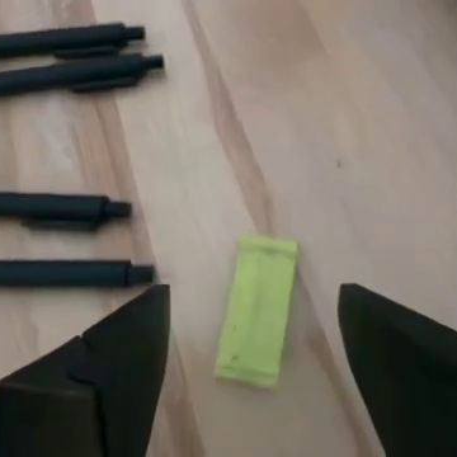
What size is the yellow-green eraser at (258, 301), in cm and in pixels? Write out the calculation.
True span ≈ 4.9 cm
Endpoints: (245, 381), (269, 237)
Span in the image = √((269 - 245)² + (381 - 237)²) = 146 px
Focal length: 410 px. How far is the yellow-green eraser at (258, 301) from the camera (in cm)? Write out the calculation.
Depth = focal length × true span / span in the image = 410 × 4.9 / 146 = 13.8 cm
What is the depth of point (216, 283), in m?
0.143
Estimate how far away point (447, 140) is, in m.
0.155
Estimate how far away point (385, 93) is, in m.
0.166
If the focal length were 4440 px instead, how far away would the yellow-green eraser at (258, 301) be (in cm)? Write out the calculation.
Depth = focal length × true span / span in the image = 4440 × 4.9 / 146 = 149.0 cm
